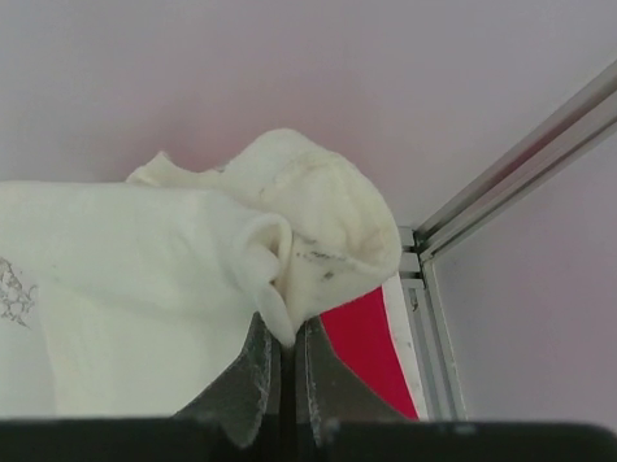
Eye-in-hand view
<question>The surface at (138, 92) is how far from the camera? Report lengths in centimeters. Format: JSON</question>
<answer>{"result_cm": 31.9}</answer>
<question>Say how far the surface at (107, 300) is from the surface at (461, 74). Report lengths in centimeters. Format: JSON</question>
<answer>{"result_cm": 26.3}</answer>
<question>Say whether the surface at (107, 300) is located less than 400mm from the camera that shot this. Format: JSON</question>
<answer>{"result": true}</answer>
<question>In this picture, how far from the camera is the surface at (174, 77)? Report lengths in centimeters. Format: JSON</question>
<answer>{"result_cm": 31.1}</answer>
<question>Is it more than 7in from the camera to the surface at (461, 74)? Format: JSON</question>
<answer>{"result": true}</answer>
